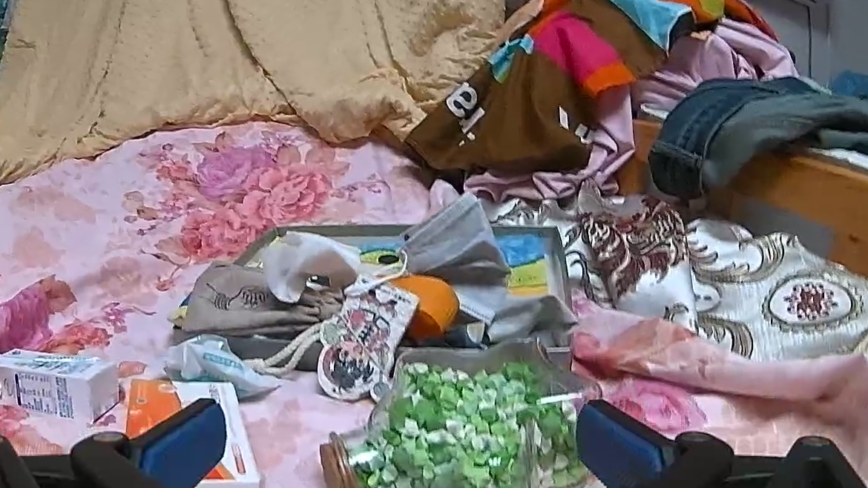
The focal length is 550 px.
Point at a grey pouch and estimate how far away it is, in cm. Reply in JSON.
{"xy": [454, 246], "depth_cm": 45.6}
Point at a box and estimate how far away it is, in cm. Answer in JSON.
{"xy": [67, 386], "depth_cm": 35.3}
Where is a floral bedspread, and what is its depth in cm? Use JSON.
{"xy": [141, 206], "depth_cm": 76.3}
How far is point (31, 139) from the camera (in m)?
0.86
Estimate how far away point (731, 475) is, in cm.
7.6
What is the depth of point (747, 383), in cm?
30.9
